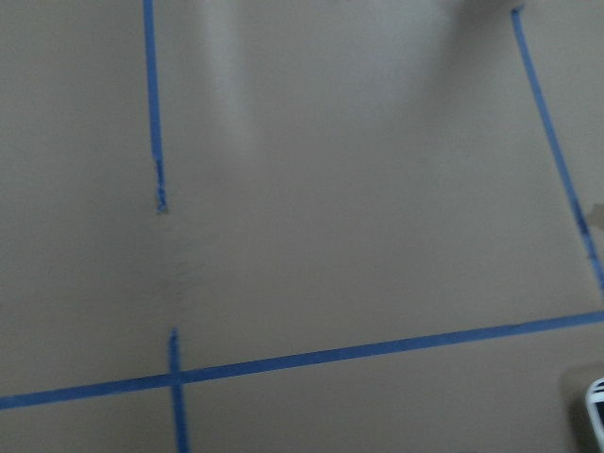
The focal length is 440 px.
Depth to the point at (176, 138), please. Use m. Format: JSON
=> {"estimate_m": 0.426}
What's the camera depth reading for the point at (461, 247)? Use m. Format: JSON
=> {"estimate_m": 0.413}
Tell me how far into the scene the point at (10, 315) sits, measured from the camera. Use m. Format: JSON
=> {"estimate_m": 0.377}
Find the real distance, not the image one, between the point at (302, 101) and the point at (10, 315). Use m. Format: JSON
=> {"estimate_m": 0.330}
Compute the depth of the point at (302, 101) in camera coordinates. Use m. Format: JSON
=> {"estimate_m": 0.444}
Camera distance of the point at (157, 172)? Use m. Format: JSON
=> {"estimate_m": 0.415}
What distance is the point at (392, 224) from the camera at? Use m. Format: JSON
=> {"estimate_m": 0.416}
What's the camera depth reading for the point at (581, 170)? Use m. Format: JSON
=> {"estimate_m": 0.441}
